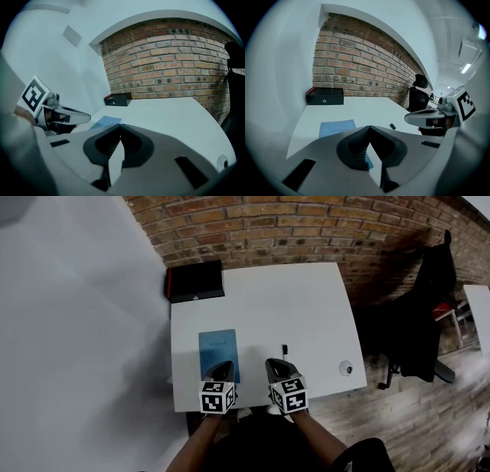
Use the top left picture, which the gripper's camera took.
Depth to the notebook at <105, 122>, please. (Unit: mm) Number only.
320
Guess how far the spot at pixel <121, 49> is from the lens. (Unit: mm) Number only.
457
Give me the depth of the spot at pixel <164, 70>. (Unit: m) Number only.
0.374
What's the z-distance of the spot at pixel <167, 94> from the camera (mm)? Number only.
422
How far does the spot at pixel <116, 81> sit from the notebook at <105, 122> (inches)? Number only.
16.6
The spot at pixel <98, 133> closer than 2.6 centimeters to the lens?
No.
